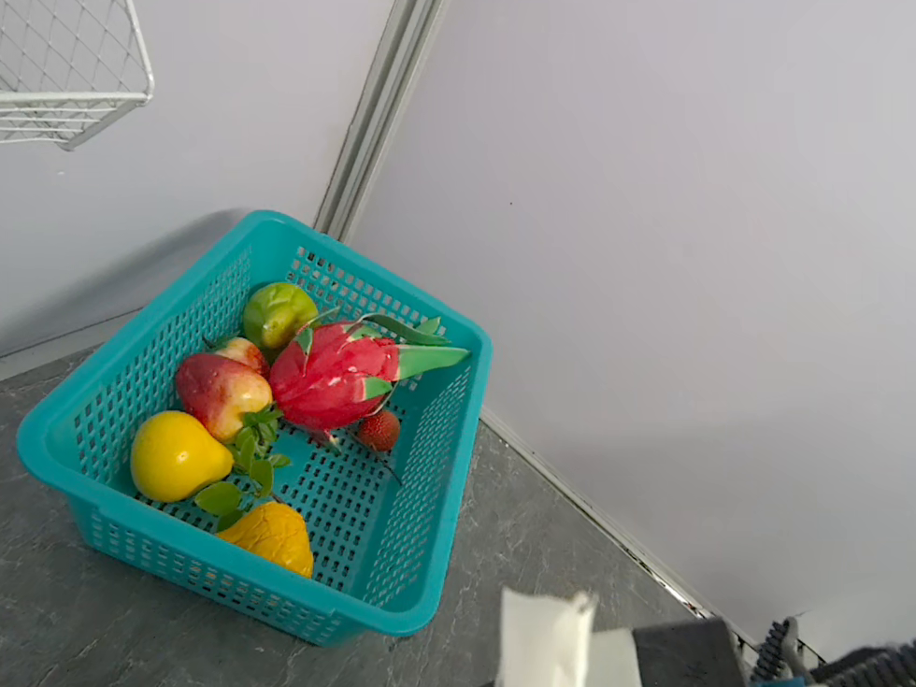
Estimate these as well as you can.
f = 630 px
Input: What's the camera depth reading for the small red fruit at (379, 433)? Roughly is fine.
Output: ~60 cm
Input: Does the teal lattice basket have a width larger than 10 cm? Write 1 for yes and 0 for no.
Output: 1
